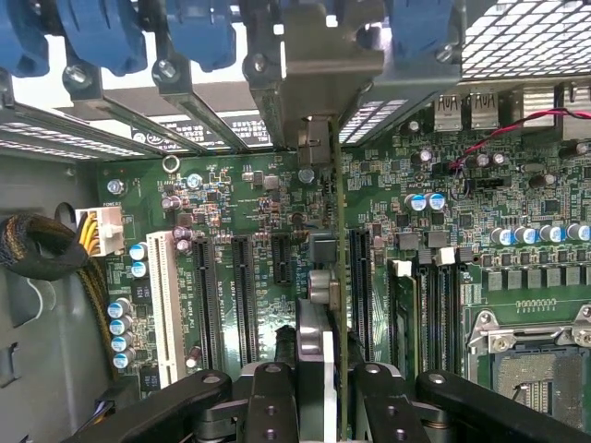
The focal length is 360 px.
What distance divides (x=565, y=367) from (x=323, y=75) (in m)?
0.214

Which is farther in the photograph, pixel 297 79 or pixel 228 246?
pixel 228 246

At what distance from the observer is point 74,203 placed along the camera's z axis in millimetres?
181

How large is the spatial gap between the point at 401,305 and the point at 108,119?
0.489 ft

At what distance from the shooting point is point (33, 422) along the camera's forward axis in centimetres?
14.8

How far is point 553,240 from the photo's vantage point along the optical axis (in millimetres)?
186

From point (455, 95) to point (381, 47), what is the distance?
111mm

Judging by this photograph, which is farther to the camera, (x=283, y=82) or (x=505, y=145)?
(x=505, y=145)

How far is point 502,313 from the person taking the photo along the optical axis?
0.196 metres

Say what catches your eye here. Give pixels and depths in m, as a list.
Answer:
- motherboard [231, 212]: 0.191 m

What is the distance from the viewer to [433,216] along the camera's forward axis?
191 millimetres

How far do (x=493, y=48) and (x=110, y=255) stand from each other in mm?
194

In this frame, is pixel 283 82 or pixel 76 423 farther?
pixel 76 423

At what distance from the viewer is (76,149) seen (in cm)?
14.5

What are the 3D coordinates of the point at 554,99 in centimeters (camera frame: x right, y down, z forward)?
(11.5, -5.6, 16.0)

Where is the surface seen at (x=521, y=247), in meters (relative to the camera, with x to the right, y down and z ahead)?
(0.121, 0.012, 0.193)

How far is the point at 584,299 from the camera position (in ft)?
0.640

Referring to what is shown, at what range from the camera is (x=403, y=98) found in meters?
0.094
